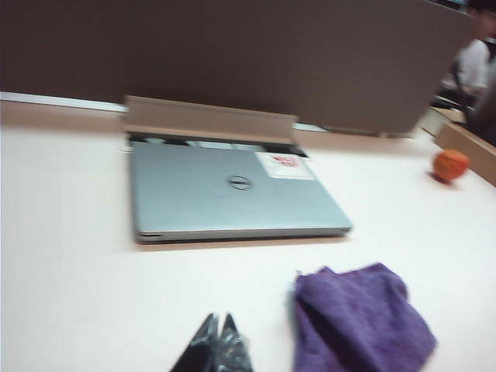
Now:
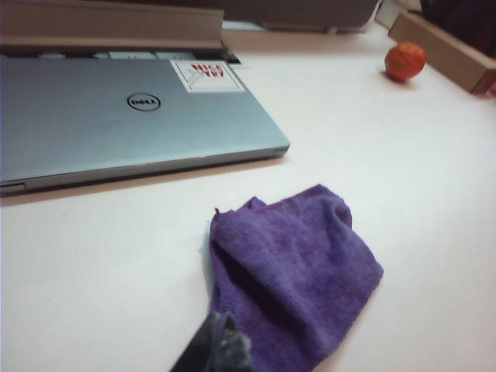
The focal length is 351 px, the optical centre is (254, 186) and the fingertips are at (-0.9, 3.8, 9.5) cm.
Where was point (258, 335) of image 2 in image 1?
out of view
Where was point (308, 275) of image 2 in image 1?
[373, 336]
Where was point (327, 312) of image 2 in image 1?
[391, 367]
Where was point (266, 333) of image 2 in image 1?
out of view
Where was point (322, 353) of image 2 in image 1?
out of view
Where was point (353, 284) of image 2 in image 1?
[413, 348]
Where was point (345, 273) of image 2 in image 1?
[406, 338]
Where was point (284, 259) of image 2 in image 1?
[355, 318]
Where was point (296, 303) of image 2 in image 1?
[369, 352]
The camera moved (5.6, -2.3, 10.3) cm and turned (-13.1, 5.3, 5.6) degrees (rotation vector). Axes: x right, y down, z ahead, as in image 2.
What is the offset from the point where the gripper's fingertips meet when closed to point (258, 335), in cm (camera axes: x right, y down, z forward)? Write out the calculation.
In image 1: out of view, so can't triangulate
Depth by eye ≈ 27.4 cm
Right of the camera = (x − centre x) × depth / focal length = (258 − 254) × 27.4 / 351 = 0.3 cm
Down from the camera = (y − centre y) × depth / focal length = (335 − 186) × 27.4 / 351 = 11.6 cm
Offset = (right, down, depth) − fingertips = (0.3, 11.6, 27.4) − (-0.9, 3.8, 9.5) = (1.2, 7.8, 17.9) cm
Would the fingertips close on that exact spot? no
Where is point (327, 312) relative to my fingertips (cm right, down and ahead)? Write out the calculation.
In image 1: (391, 367)
Lens distortion: small
Corrected for the turn = (391, 367) rotated by (13.1, -5.3, -5.6) degrees = (357, 260)
Disparity in y = 260 − 312 = -52 px
Pixels from centre = 260 − 186 = 74 px
Depth = (focal length × move down − pixels from centre × move ahead) / disparity = (351 × (-2.3) − 74 × 10.3) / (-52) = (-807.3 − 762.2) / (-52) = -1569.5 / (-52) = 30.2 cm
Right of the camera = (x − centre x) × depth / focal length = (327 − 254) × 30.2 / 351 = 6.3 cm
Down from the camera = (y − centre y) × depth / focal length = (312 − 186) × 30.2 / 351 = 10.8 cm
Offset = (right, down, depth) − fingertips = (6.3, 10.8, 30.2) − (-0.9, 3.8, 9.5) = (7.2, 7.0, 20.7) cm
Would the fingertips close on that exact spot? no
